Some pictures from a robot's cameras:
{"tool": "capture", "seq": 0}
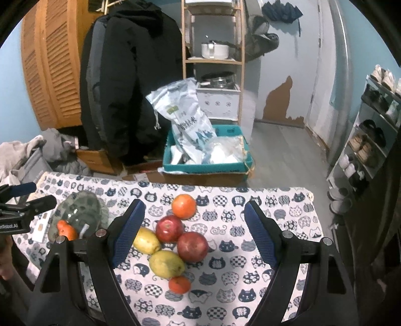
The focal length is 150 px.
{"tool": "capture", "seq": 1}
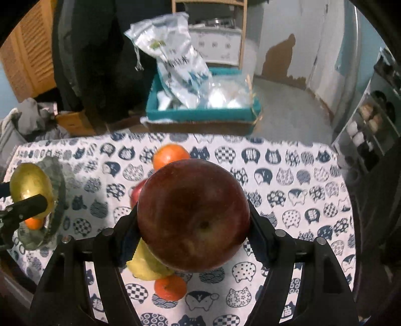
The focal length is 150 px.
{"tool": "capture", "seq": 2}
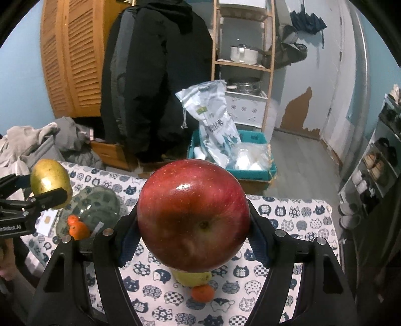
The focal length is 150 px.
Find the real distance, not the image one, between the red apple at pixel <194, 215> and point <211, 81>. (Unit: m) 0.589
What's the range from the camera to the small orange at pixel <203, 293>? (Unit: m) 0.219
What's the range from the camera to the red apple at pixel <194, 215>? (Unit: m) 0.078
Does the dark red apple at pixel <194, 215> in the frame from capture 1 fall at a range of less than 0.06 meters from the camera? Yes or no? No
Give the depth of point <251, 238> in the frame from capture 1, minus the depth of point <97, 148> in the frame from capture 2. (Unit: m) -0.873
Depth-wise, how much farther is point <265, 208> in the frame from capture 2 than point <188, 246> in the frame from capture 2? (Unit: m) 0.314
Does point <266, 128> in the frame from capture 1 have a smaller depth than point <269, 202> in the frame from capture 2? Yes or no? No
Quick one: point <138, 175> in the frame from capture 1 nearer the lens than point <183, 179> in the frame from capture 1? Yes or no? No
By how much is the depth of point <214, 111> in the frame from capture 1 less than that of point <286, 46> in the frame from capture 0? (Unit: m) 0.552
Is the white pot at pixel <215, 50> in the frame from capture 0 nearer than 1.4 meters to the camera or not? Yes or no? Yes
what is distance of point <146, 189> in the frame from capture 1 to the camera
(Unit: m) 0.087
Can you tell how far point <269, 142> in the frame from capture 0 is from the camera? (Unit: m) 1.321
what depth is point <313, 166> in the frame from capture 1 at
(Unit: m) 0.278
